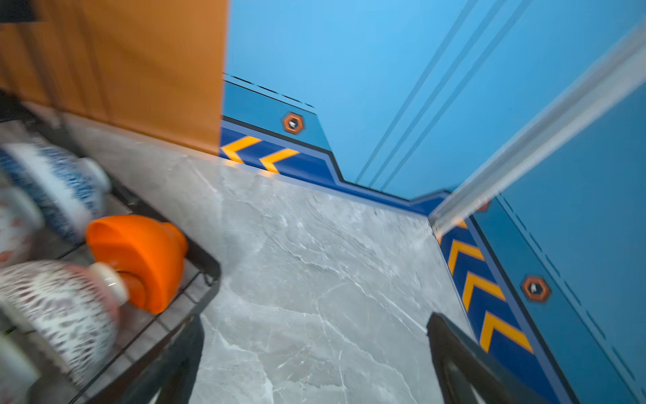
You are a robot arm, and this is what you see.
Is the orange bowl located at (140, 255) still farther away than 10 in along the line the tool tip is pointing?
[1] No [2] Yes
[1]

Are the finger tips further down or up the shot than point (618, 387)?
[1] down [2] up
[2]

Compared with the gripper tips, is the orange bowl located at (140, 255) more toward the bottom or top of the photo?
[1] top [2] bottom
[1]

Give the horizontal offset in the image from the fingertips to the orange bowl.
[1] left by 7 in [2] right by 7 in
[1]

